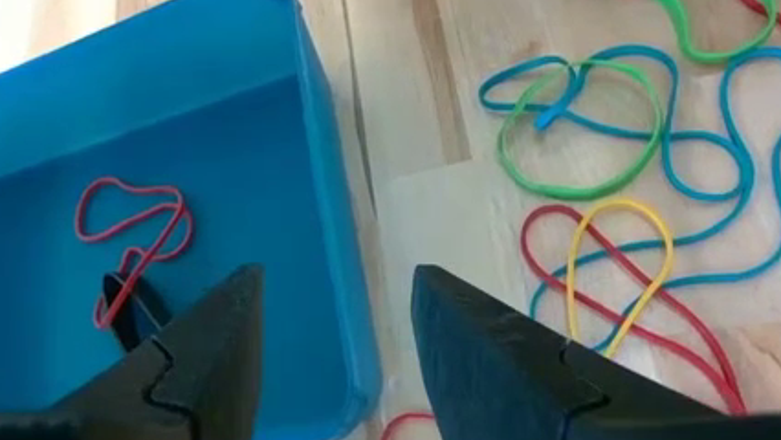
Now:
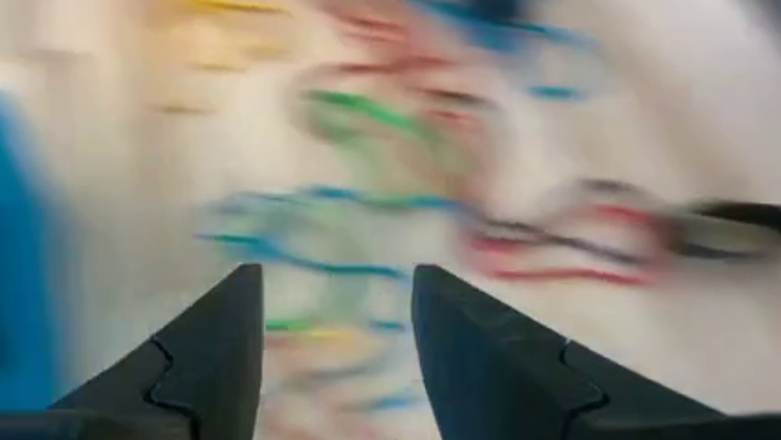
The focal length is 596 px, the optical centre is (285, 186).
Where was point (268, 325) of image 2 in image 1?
[562, 194]
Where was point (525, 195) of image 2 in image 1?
out of view
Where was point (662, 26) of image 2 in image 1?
out of view
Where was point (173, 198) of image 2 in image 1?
[449, 69]
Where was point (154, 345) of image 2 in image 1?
on the gripper
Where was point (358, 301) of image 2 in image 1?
[672, 169]
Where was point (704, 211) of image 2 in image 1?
out of view
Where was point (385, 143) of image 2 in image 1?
out of view
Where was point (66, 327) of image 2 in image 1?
[351, 195]
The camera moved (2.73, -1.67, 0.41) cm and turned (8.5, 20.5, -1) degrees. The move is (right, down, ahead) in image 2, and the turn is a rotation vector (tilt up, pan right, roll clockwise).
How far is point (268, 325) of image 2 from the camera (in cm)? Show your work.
In image 1: (562, 194)
Lens distortion: small
Corrected for the turn = (562, 194) rotated by (-8.5, -20.5, 1) degrees = (332, 282)
Disparity in x = 332 − 268 = 64 px
Pixels from centre = 332 − 285 = 47 px
Depth = (focal length × move right − pixels from centre × move ahead) ÷ disparity = (596 × 2.73 − 47 × 0.41) ÷ 64 = (1627.08 − 19.27) ÷ 64 = 1607.81 ÷ 64 = 25.1 cm
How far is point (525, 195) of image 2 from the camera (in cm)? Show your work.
In image 1: out of view, so can't triangulate
Depth ≈ 26.5 cm
